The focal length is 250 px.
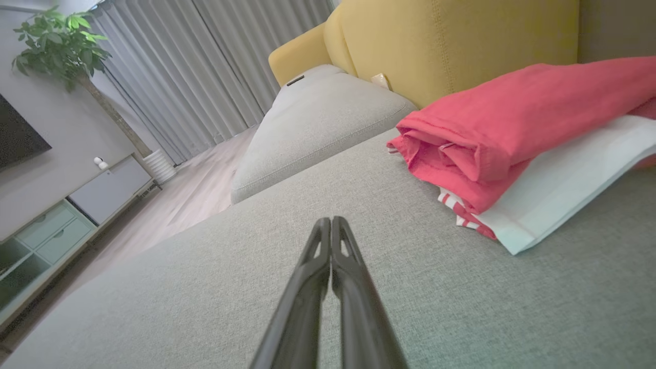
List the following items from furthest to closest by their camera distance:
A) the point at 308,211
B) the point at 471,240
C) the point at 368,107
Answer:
the point at 368,107, the point at 308,211, the point at 471,240

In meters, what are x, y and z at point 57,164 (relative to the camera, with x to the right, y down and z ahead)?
(-2.508, -0.373, 2.228)

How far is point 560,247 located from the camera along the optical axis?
6.10 inches

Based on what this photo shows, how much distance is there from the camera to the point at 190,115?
3532 mm

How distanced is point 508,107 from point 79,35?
12.647ft

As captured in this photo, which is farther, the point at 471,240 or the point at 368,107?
the point at 368,107

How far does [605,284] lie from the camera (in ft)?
0.428

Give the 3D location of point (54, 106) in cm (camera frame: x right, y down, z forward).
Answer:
(-275.1, -98.5, 238.5)

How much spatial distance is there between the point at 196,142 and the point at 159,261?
12.749 feet

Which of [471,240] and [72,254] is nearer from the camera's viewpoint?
[471,240]

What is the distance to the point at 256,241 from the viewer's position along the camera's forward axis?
30.0 centimetres

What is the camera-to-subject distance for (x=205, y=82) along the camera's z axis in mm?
3341

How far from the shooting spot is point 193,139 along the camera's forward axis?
370.4 centimetres

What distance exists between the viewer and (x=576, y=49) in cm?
48.8

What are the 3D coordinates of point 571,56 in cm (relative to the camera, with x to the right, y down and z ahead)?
(50.2, -30.8, 49.3)

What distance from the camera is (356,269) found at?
76 millimetres

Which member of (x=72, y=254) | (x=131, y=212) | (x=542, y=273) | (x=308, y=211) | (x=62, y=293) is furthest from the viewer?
(x=131, y=212)

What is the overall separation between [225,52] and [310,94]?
2.863 metres

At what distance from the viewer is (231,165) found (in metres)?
2.340

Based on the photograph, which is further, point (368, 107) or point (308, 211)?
point (368, 107)

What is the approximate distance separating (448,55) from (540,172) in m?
0.436

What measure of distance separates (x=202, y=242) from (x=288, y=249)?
179 mm

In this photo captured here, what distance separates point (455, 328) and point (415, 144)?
159 mm
